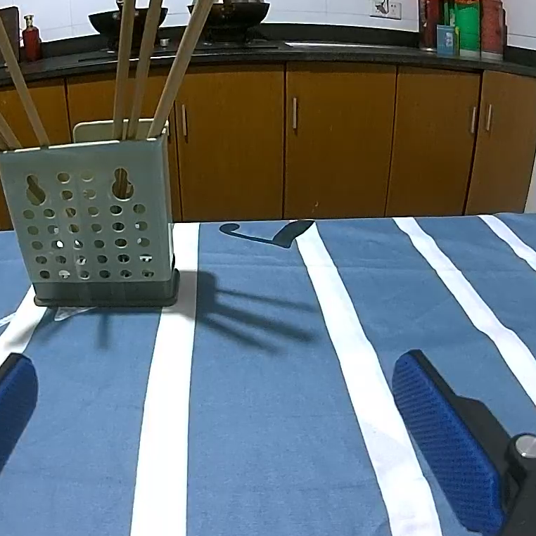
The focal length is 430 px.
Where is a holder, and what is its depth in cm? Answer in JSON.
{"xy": [91, 202], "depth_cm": 31.3}
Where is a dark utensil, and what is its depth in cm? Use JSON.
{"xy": [107, 22], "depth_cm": 145.2}
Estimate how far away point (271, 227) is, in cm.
48.1
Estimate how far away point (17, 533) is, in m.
0.170
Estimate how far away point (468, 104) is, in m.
1.415
